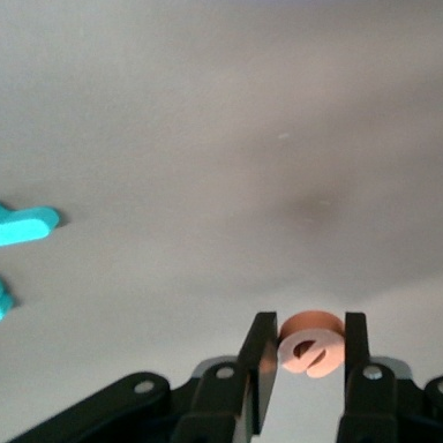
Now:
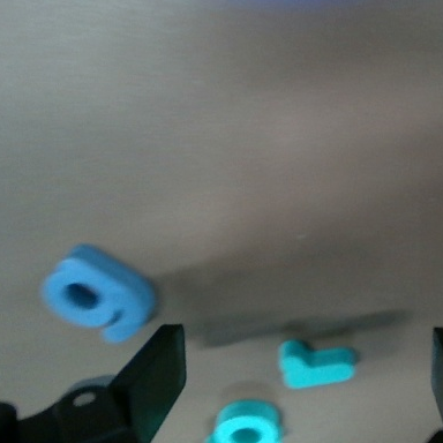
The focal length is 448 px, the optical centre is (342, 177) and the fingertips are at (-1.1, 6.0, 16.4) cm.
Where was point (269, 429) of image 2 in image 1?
out of view
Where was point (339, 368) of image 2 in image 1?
[34, 225]
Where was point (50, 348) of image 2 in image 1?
out of view
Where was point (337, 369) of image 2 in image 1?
[32, 226]
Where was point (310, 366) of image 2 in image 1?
[0, 222]
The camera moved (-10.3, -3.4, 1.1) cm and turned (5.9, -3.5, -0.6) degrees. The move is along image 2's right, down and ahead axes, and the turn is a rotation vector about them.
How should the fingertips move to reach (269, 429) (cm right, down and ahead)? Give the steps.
Match in image 1: out of view, so can't triangulate
Depth by eye ≈ 17.3 cm
Right of the camera ≈ -2.8 cm
Down from the camera ≈ 9.9 cm
From the fingertips = (right, down, depth) - fingertips = (-2.8, 9.9, 17.3) - (-1.1, 6.0, 16.4) = (-1.7, 3.9, 0.9) cm
Between the fingers? no
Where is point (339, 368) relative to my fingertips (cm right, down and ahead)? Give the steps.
Match in image 1: (34, 225)
Lens distortion: small
Without the rotation = (34, 225) rotated by (-5.9, 3.5, 0.6) degrees = (68, 266)
Parallax in x = 68 - 339 = -271 px
Pixels from centre = 68 - 342 = -274 px
Depth = (focal length · move right - pixels from centre · move ahead) / parallax = (448 · (-10.3) - (-274) · 1.1) / (-271) = (-4614.4 - (-301.4)) / (-271) = -4313 / (-271) = 15.9 cm
Right of the camera = (x - centre x) · depth / focal length = (339 - 342) · 15.9 / 448 = -0.1 cm
Down from the camera = (y - centre y) · depth / focal length = (368 - 177) · 15.9 / 448 = 6.8 cm
From the fingertips = (right, down, depth) - fingertips = (-0.1, 6.8, 15.9) - (-1.1, 6.0, 16.4) = (1.0, 0.8, -0.5) cm
Between the fingers? yes
